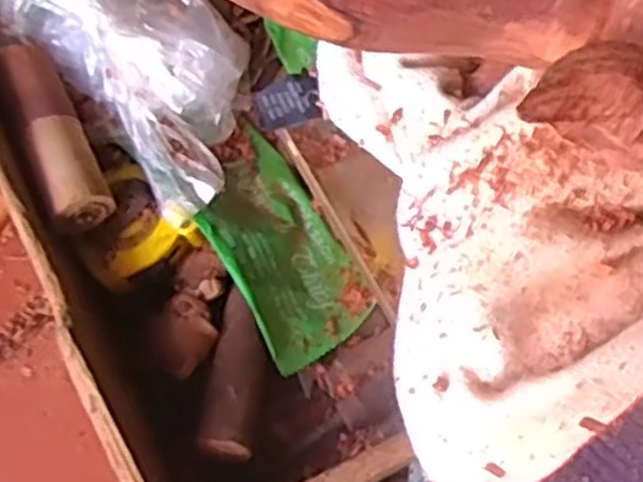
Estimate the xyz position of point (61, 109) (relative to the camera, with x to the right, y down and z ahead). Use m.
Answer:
(-0.122, -0.062, 0.389)

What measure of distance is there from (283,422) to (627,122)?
25.0cm

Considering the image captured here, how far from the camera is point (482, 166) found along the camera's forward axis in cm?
26.6

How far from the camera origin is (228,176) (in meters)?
0.41

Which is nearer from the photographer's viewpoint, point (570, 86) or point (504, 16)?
point (570, 86)

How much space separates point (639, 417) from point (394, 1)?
0.15 meters

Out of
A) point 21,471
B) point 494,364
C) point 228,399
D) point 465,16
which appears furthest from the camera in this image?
point 21,471

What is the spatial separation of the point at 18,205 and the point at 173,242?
0.226 feet

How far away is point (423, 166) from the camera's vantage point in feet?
0.93

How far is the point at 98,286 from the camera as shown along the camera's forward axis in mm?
385

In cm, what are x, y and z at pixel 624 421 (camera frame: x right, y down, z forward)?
(9.4, 5.6, 25.0)

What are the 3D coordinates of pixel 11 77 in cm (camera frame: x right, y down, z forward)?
(-14.3, -7.6, 38.6)

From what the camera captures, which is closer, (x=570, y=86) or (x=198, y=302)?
(x=570, y=86)

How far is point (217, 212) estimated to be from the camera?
0.39m

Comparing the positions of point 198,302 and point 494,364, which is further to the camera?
point 198,302

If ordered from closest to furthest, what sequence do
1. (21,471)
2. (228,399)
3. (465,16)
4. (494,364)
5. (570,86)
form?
1. (570,86)
2. (465,16)
3. (494,364)
4. (228,399)
5. (21,471)

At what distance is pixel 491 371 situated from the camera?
26.2cm

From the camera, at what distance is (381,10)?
0.21 meters

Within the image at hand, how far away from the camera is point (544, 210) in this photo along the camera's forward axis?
257 mm

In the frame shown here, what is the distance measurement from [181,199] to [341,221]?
7.5 centimetres

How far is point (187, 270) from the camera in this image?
38.9cm

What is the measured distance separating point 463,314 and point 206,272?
161 mm

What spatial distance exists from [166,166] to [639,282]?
216 mm
